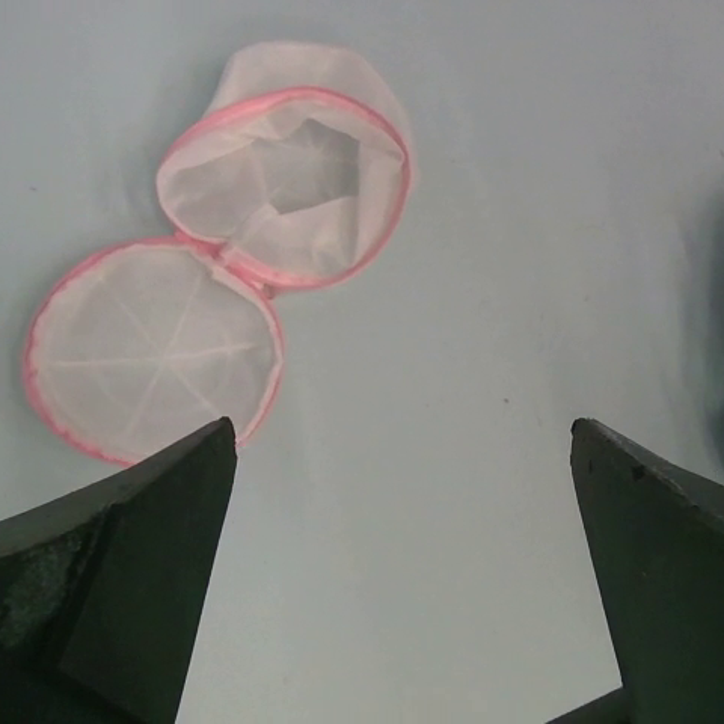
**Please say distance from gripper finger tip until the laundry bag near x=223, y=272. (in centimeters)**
31.4 cm.

